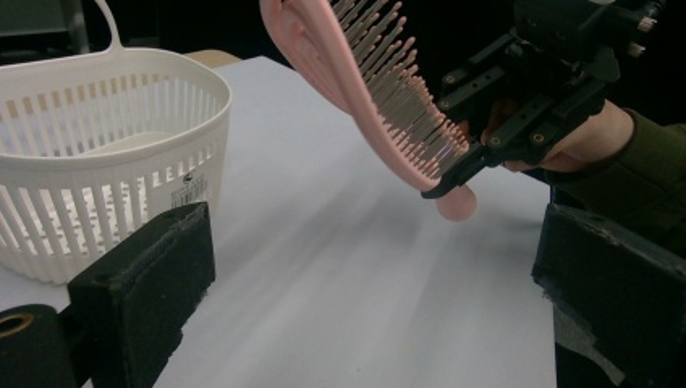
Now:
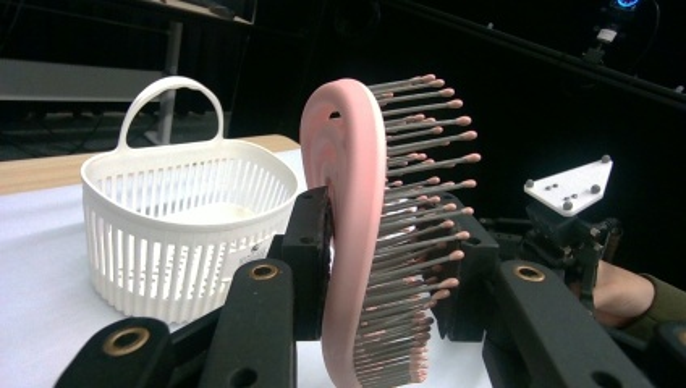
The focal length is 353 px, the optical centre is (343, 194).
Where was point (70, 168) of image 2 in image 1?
out of view
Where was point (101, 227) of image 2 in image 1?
out of view
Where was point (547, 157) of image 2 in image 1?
hidden
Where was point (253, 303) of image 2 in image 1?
on the gripper
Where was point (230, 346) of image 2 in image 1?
on the gripper
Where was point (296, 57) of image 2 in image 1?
out of view
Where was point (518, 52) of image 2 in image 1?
out of view
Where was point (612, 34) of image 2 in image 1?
out of view
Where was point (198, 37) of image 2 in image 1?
out of view
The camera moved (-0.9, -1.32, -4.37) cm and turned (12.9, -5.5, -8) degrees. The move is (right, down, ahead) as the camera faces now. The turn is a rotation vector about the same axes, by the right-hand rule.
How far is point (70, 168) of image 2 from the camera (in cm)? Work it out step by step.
In image 1: out of view, so can't triangulate
Estimated depth ~ 40.9 cm
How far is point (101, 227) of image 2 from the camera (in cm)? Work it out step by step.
In image 1: out of view, so can't triangulate
Estimated depth ~ 22.4 cm
